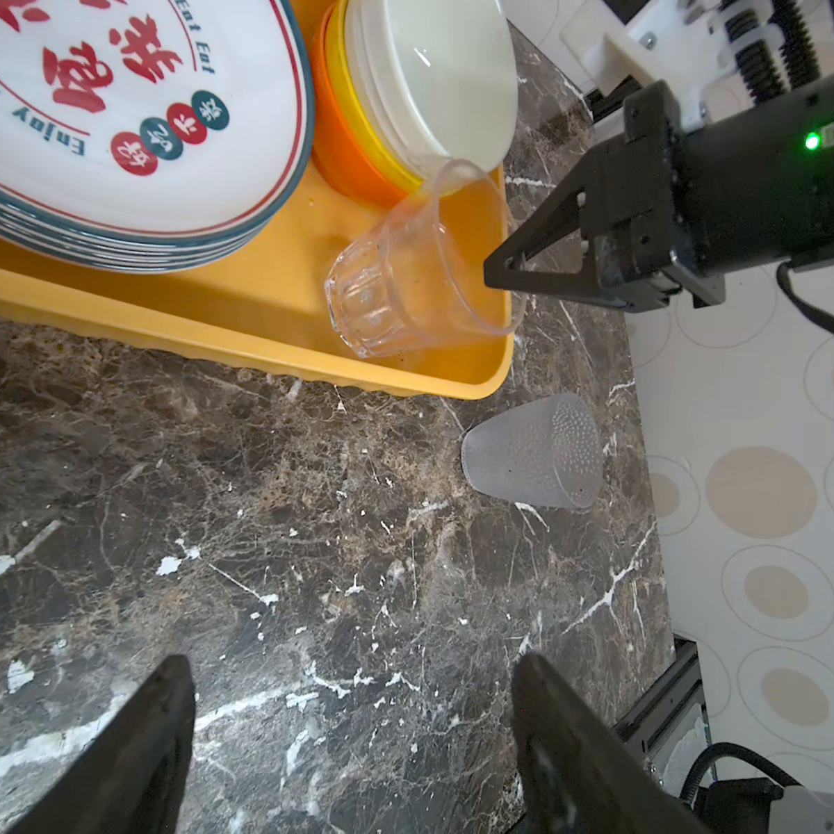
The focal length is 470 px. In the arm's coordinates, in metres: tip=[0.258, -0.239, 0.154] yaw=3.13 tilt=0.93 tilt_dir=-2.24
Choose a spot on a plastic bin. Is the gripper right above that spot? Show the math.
Plastic bin: at (124, 311)
Going straight down, the gripper lands at: (132, 604)
Error right in the image ≈ -0.032 m
Error up in the image ≈ 0.093 m
Image right, in the arm's axes = (cos(yaw), sin(yaw)) = (cos(3.13), sin(3.13)) = (-1.000, 0.012)
Image up, in the arm's axes = (-sin(yaw), cos(yaw)) = (-0.012, -1.000)
Move = error right * image right + error up * image up = -0.032 * (-1.000, 0.012) + 0.093 * (-0.012, -1.000) = (0.031, -0.093) m
Goal = tip + move = (0.258, -0.239) + (0.031, -0.093) = (0.289, -0.332) m
Length of the move = sqrt(0.031^2 + (-0.093)^2) = 0.098 m
Lined up (within 0.02 m)? 0.098 >= 0.02, so no
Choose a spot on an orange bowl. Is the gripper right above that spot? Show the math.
Orange bowl: at (339, 144)
Going straight down, the gripper lands at: (132, 604)
Error right in the image ≈ 0.068 m
Error up in the image ≈ 0.219 m
Image right, in the arm's axes = (cos(yaw), sin(yaw)) = (cos(3.13), sin(3.13)) = (-1.000, 0.012)
Image up, in the arm's axes = (-sin(yaw), cos(yaw)) = (-0.012, -1.000)
Move = error right * image right + error up * image up = 0.068 * (-1.000, 0.012) + 0.219 * (-0.012, -1.000) = (-0.071, -0.218) m
Goal = tip + move = (0.258, -0.239) + (-0.071, -0.218) = (0.187, -0.457) m
Length of the move = sqrt((-0.071)^2 + (-0.218)^2) = 0.229 m
Lined up (within 0.02 m)? 0.229 >= 0.02, so no
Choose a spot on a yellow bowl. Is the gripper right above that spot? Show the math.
Yellow bowl: at (384, 161)
Going straight down, the gripper lands at: (132, 604)
Error right in the image ≈ 0.087 m
Error up in the image ≈ 0.208 m
Image right, in the arm's axes = (cos(yaw), sin(yaw)) = (cos(3.13), sin(3.13)) = (-1.000, 0.012)
Image up, in the arm's axes = (-sin(yaw), cos(yaw)) = (-0.012, -1.000)
Move = error right * image right + error up * image up = 0.087 * (-1.000, 0.012) + 0.208 * (-0.012, -1.000) = (-0.089, -0.207) m
Goal = tip + move = (0.258, -0.239) + (-0.089, -0.207) = (0.169, -0.446) m
Length of the move = sqrt((-0.089)^2 + (-0.207)^2) = 0.225 m
Lined up (within 0.02 m)? 0.225 >= 0.02, so no
